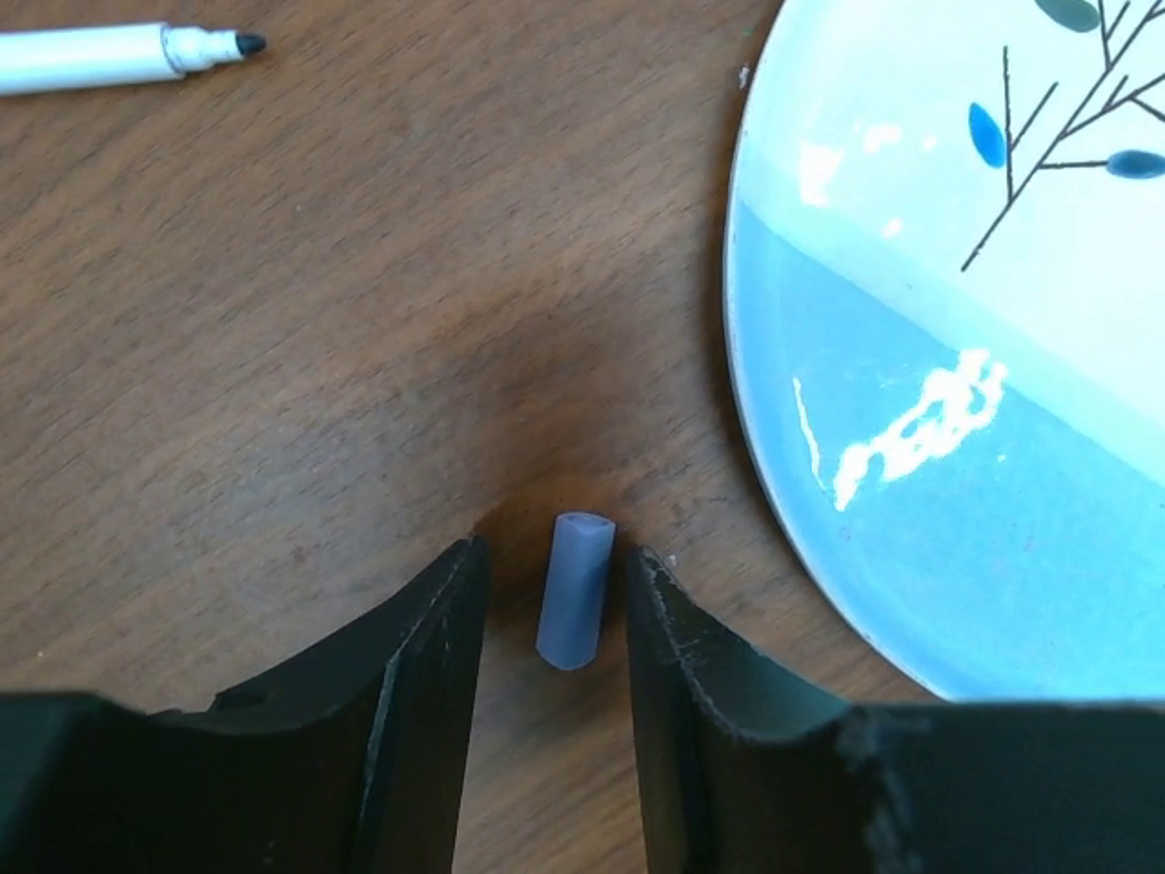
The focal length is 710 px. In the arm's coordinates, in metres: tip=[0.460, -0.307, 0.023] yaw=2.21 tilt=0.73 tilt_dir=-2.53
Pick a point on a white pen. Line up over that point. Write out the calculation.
White pen: at (128, 53)
Where the gripper would land: (554, 560)
Offset right in the image: about -0.077 m
Offset up in the image: about 0.097 m
Image right, in the arm's axes = (cos(yaw), sin(yaw)) = (cos(2.21), sin(2.21)) = (-0.597, 0.803)
Image up, in the arm's axes = (-sin(yaw), cos(yaw)) = (-0.803, -0.597)
Move = offset right * image right + offset up * image up = -0.077 * (-0.597, 0.803) + 0.097 * (-0.803, -0.597) = (-0.032, -0.120) m
New position = tip + move = (0.460, -0.307) + (-0.032, -0.120) = (0.428, -0.427) m
Length of the move = sqrt((-0.032)^2 + (-0.120)^2) = 0.124 m
Already lined up (within 0.02 m)? 0.124 >= 0.02, so no
